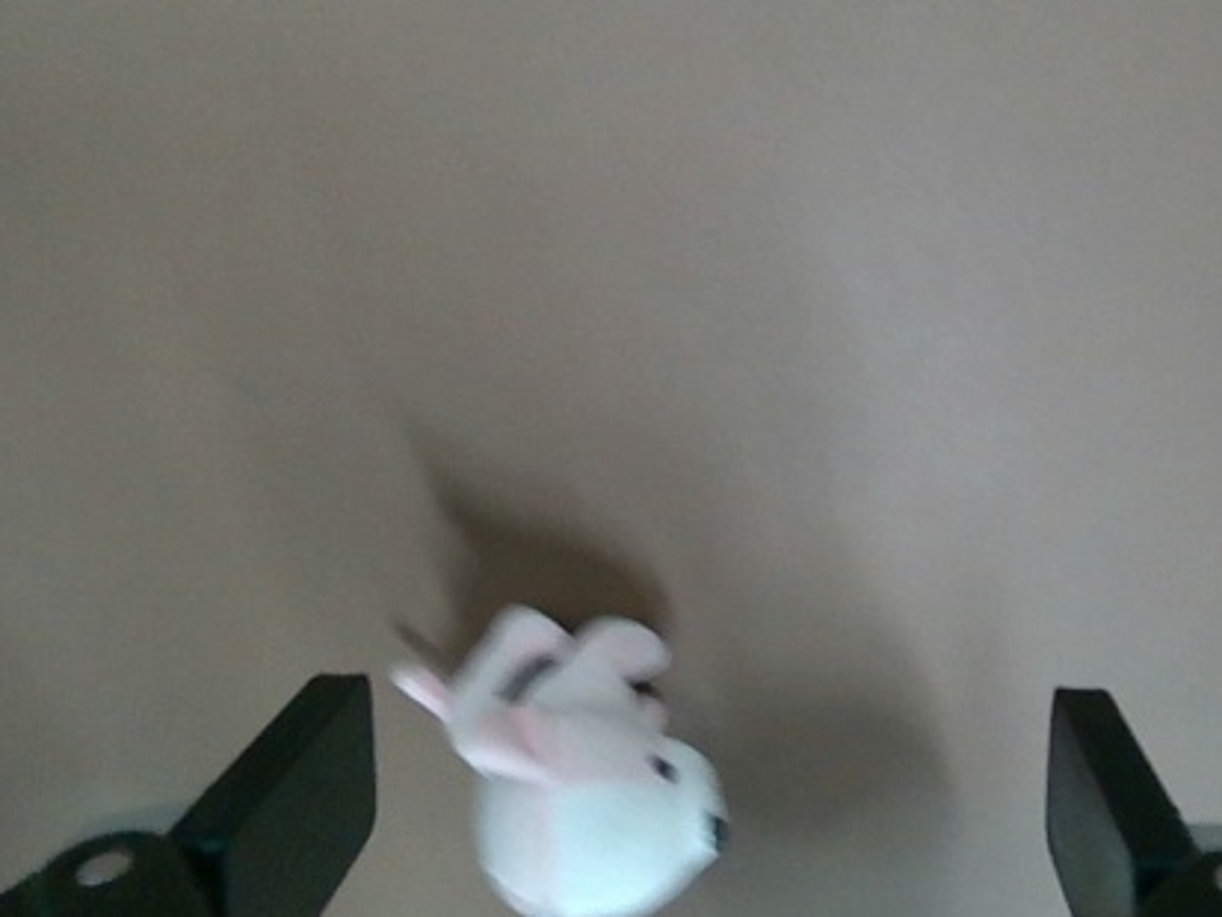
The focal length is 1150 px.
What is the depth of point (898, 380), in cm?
58.8
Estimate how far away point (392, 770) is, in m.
0.680
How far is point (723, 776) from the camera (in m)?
0.693
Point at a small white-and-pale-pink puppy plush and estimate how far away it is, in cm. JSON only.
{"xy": [602, 814], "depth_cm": 50.7}
